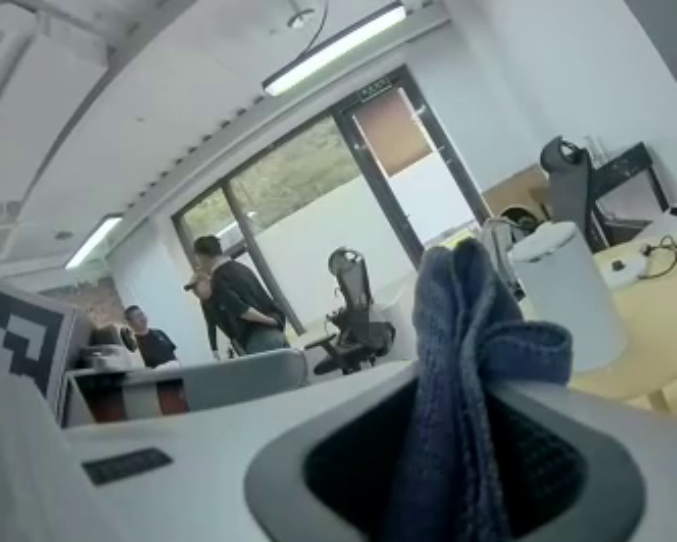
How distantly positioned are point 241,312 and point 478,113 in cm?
263.2

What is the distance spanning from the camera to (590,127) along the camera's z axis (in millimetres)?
1387

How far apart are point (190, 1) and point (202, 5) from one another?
7.5 centimetres

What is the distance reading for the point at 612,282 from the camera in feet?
1.707

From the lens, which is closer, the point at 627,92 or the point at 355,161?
the point at 627,92

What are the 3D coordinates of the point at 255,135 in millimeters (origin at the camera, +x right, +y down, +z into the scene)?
(-935, -1376, 3159)

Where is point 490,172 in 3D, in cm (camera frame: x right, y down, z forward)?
(137.0, -89.9, 247.4)

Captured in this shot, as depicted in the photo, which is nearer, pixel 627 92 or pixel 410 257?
pixel 627 92

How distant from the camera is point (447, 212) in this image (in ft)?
9.794

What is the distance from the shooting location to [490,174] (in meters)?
2.479

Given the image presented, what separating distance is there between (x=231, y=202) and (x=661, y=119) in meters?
4.086

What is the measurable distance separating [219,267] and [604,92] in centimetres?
286.9

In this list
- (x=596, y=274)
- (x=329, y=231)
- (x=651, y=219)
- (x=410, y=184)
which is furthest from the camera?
(x=329, y=231)

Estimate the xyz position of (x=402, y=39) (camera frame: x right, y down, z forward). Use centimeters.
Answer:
(47.2, -218.3, 236.9)

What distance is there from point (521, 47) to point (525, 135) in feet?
2.485

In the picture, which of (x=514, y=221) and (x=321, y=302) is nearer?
(x=514, y=221)

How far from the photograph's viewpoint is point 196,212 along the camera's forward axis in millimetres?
4007

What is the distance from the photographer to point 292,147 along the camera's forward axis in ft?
11.077

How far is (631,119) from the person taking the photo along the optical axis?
38.12 inches

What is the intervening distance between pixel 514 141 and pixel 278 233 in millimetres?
2754

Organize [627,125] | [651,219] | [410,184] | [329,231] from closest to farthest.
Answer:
[627,125]
[651,219]
[410,184]
[329,231]

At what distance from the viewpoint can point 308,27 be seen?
6.967ft

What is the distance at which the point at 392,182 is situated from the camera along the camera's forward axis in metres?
3.103
